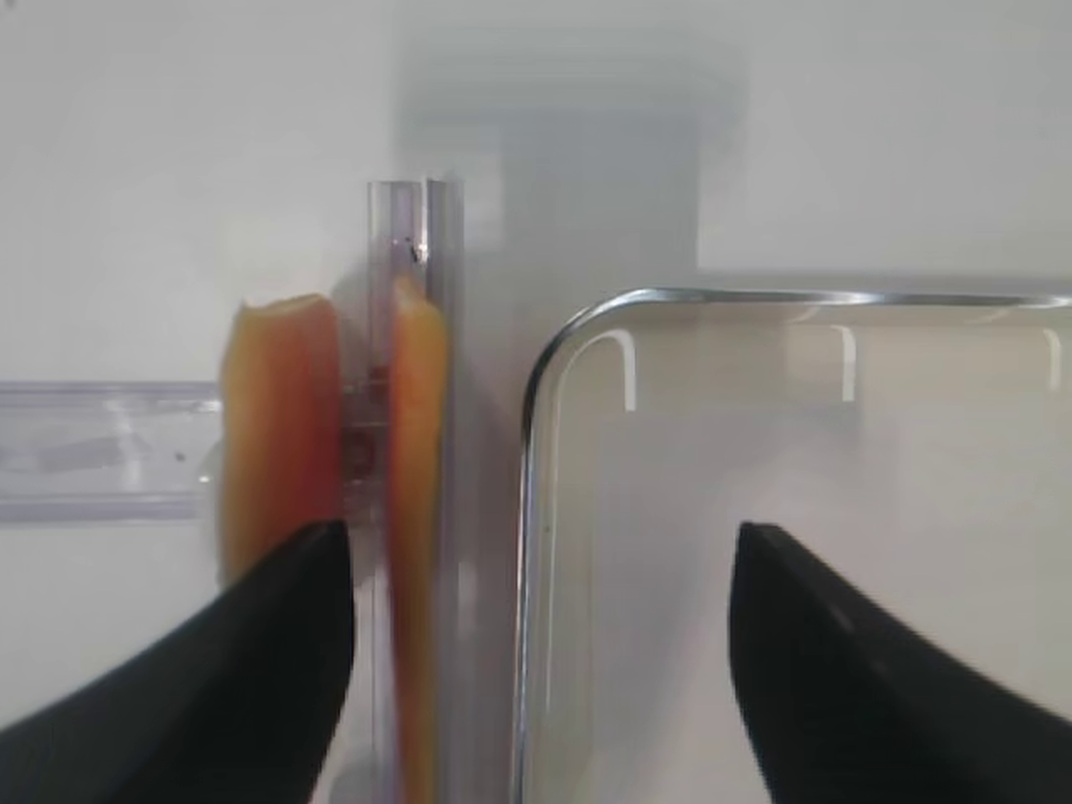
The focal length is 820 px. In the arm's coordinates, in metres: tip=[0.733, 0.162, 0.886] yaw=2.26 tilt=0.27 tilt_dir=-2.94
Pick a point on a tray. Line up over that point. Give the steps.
Tray: at (895, 427)
Going straight down, the gripper lands at: (492, 425)
Error right in the image ≈ 0.112 m
Error up in the image ≈ -0.004 m
Image right, in the arm's axes = (cos(yaw), sin(yaw)) = (cos(2.26), sin(2.26)) = (-0.636, 0.772)
Image up, in the arm's axes = (-sin(yaw), cos(yaw)) = (-0.772, -0.636)
Move = error right × image right + error up × image up = 0.112 × (-0.636, 0.772) + (-0.004) × (-0.772, -0.636) = (-0.068, 0.089) m
New position = tip + move = (0.733, 0.162) + (-0.068, 0.089) = (0.665, 0.251) m
Length of the move = √((-0.068)² + 0.089²) = 0.112 m
Lined up already (within 0.02 m)? 0.112 ≥ 0.02, so no
